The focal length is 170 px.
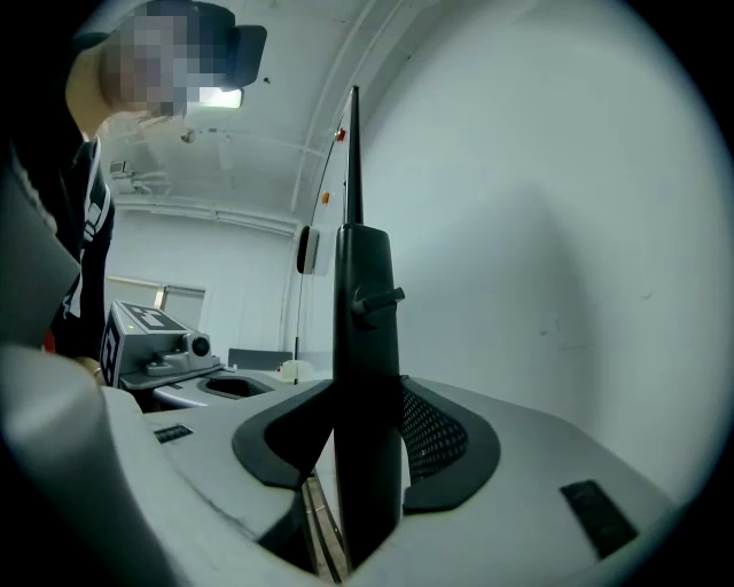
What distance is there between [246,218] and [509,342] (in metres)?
2.60

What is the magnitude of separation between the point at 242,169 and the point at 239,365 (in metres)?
2.43

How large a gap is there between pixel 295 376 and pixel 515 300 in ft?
3.91

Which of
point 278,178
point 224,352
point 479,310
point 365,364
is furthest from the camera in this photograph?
point 278,178

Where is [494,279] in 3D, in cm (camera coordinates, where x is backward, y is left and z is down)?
(-12.4, -10.4, -1.0)

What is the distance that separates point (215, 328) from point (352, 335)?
231.6 centimetres

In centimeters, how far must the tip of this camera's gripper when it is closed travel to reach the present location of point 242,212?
247.2

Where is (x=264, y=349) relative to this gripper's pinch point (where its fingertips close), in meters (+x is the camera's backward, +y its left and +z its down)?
(-1.695, 1.205, 0.616)

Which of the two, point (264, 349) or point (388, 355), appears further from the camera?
point (264, 349)

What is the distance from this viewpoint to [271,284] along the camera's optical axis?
2.04 m

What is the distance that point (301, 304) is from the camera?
1095 millimetres

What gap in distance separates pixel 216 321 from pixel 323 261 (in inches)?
74.19

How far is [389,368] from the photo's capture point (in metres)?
0.10

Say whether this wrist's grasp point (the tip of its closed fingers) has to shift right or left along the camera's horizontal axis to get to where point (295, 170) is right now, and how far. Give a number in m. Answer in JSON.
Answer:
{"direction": "left", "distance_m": 0.944}

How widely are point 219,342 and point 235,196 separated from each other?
1.97 meters

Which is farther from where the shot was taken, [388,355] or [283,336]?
[283,336]

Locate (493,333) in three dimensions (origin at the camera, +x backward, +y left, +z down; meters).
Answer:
(-0.119, -0.100, 0.033)

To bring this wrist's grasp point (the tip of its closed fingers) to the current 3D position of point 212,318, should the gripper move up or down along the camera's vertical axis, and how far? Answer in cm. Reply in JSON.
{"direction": "down", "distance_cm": 24.9}

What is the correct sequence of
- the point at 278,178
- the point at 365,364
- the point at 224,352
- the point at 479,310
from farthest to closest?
the point at 278,178 → the point at 224,352 → the point at 479,310 → the point at 365,364

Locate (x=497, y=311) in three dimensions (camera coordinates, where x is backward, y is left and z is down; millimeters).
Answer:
(-119, -102, 15)

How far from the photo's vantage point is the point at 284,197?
7.175 ft

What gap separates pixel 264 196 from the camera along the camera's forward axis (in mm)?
2084

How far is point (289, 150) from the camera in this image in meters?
1.61

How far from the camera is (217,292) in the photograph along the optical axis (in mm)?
1691

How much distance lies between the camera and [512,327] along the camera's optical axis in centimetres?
10.6

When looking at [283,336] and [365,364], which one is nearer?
[365,364]

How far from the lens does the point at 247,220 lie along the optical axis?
186.2 centimetres
